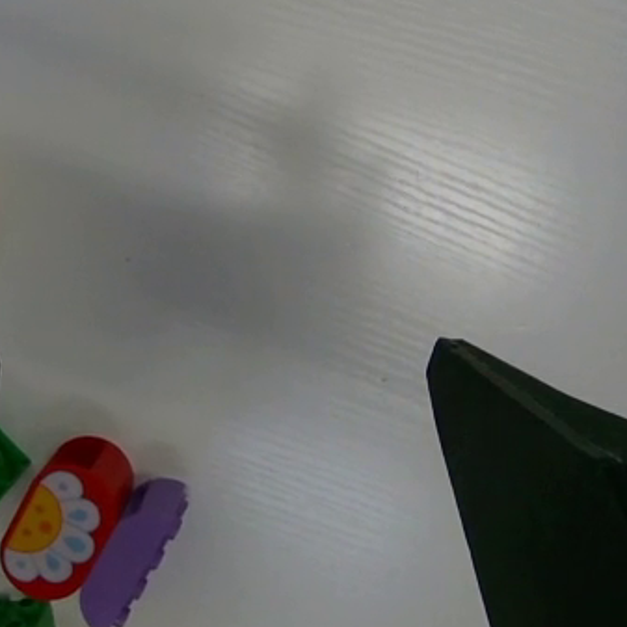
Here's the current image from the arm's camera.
gripper needs to avoid the purple oval brick seen at (149,521) — move left or right?
Right

So if the arm pushes the gripper 0.6 inches forward, do the fingertips end up past the purple oval brick seen at (149,521) or not?
No

